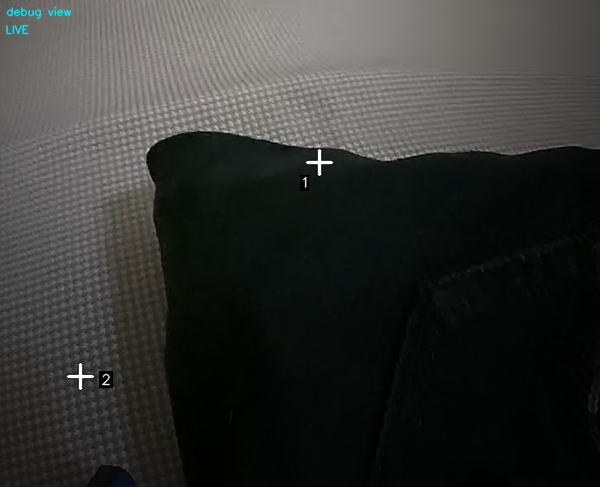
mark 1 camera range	14.4 centimetres
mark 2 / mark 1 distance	9.4 centimetres
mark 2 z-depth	15.2 centimetres
